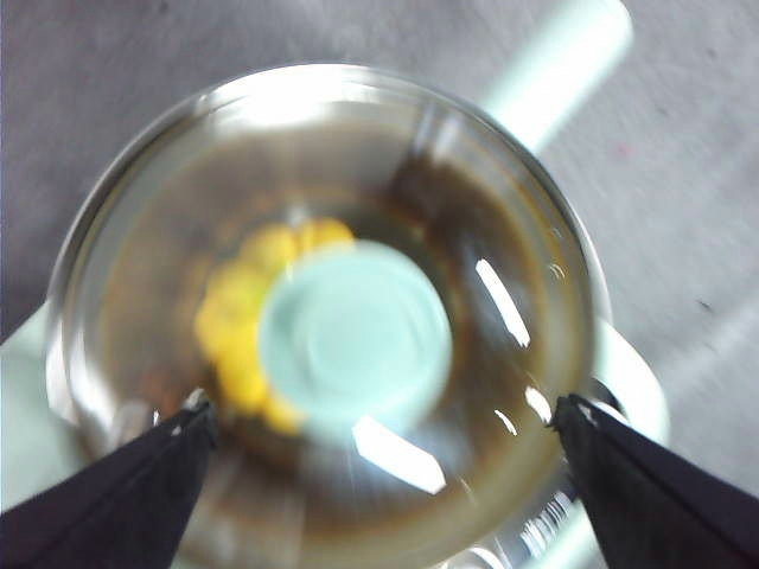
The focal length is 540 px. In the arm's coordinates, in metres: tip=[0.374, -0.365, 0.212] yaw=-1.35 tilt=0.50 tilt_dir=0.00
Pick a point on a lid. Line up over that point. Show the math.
Lid: at (219, 266)
Where the gripper would land: (387, 410)
Offset right in the picture ≈ -0.047 m
Offset up in the picture ≈ 0.040 m
Picture right, in the arm's axes = (cos(yaw), sin(yaw)) = (cos(-1.35), sin(-1.35)) = (0.219, -0.976)
Picture up, in the arm's axes = (-sin(yaw), cos(yaw)) = (0.976, 0.219)
Move = offset right × picture right + offset up × picture up = -0.047 × (0.219, -0.976) + 0.040 × (0.976, 0.219) = (0.029, 0.055) m
New position = tip + move = (0.374, -0.365) + (0.029, 0.055) = (0.403, -0.310) m
Distance to move = √(0.029² + 0.055²) = 0.062 m
Already lined up (within 0.02 m)? 0.062 ≥ 0.02, so no
